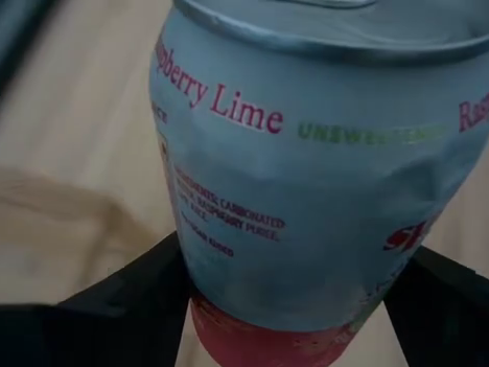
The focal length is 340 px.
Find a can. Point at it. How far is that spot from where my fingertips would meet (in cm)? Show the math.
Where the fingertips would meet: pixel (291, 250), depth ~ 11.0 cm
Can: pixel (324, 95), depth ~ 4.8 cm
Ahead = object depth - fingertip depth = 4.8 - 11.0 = -6.2 cm
Right of the fingertips ~ -0.1 cm
Down from the fingertips ~ -3.3 cm
Total distance = sqrt(ahead**2 + right**2 + down**2) = sqrt((-6.2)**2 + (-0.1)**2 + (-3.3)**2) = 7.0 cm
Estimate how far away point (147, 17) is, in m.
0.459
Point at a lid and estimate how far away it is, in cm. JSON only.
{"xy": [364, 30], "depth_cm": 4.9}
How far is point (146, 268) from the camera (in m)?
0.076
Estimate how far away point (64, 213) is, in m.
0.359
